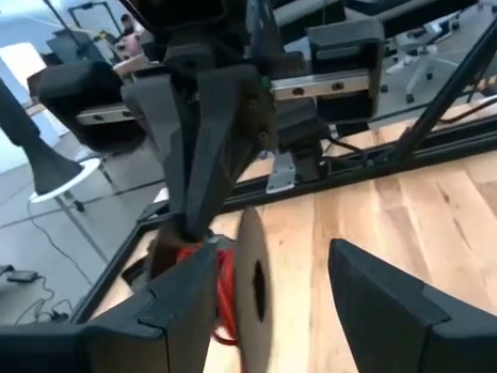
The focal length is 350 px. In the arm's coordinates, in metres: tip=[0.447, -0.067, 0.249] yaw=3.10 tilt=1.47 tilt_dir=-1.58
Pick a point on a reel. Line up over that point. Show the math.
Reel: pixel (250, 289)
Going straight down, the gripper lands: below the image
Error right in the image ≈ -0.019 m
Error up in the image ≈ 0.015 m
Image right, in the arm's axes = (cos(yaw), sin(yaw)) = (cos(3.10), sin(3.10)) = (-0.999, 0.042)
Image up, in the arm's axes = (-sin(yaw), cos(yaw)) = (-0.042, -0.999)
Move = error right × image right + error up × image up = -0.019 × (-0.999, 0.042) + 0.015 × (-0.042, -0.999) = (0.018, -0.016) m
Goal = tip + move = (0.447, -0.067) + (0.018, -0.016) = (0.465, -0.083) m
Distance to move = √(0.018² + (-0.016)²) = 0.024 m
Lined up before the move (within 0.02 m)? 0.024 ≥ 0.02, so no
